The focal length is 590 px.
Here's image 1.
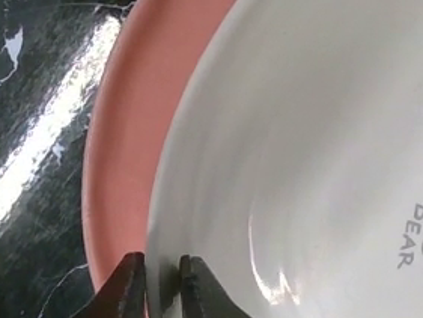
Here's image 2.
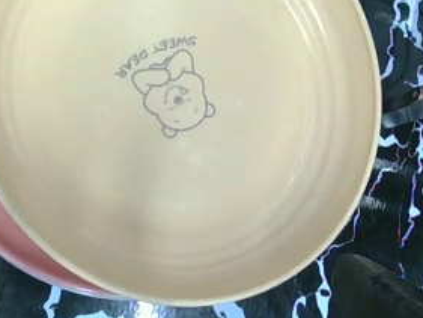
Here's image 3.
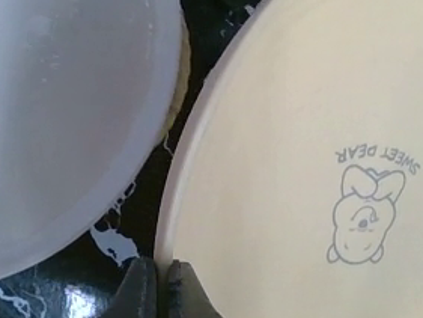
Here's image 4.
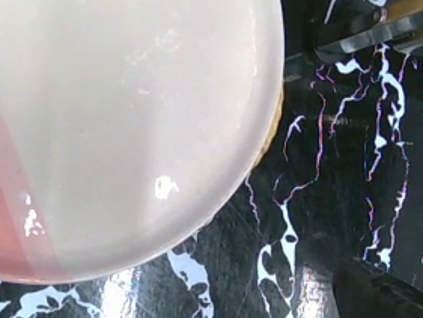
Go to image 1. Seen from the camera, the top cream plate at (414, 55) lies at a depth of 0.163 m.
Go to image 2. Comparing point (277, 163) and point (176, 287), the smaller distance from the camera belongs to point (176, 287).
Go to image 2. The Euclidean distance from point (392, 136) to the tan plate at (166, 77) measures 0.177 m.
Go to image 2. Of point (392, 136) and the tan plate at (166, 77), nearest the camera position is the tan plate at (166, 77).
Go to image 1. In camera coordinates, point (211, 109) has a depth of 0.144 m.
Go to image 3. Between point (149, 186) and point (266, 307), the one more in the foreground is point (266, 307).
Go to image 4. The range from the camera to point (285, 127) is 0.341 m.
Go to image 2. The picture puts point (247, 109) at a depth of 0.295 m.
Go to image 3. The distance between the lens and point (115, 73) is 0.237 m.
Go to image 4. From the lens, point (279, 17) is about 0.273 m away.
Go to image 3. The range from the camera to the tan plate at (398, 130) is 0.215 m.
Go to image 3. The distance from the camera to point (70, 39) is 0.228 m.
